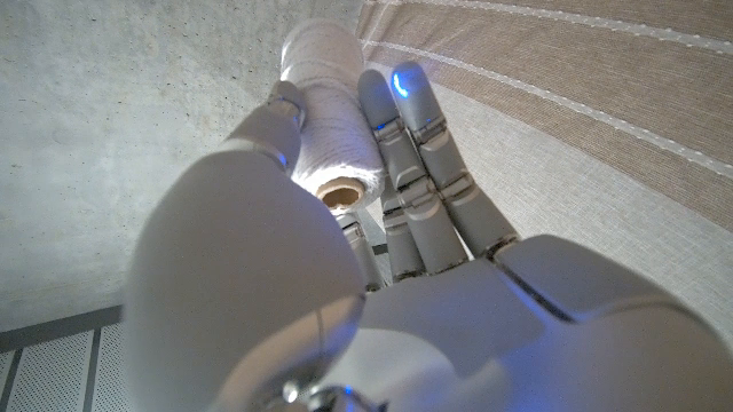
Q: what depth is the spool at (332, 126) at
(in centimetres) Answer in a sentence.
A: The spool at (332, 126) is at a depth of 11.6 cm.
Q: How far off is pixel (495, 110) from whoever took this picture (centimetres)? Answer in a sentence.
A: The image puts pixel (495, 110) at a depth of 54.4 cm.
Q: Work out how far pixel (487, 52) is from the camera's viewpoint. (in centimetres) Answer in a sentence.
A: The camera is separated from pixel (487, 52) by 55.1 cm.
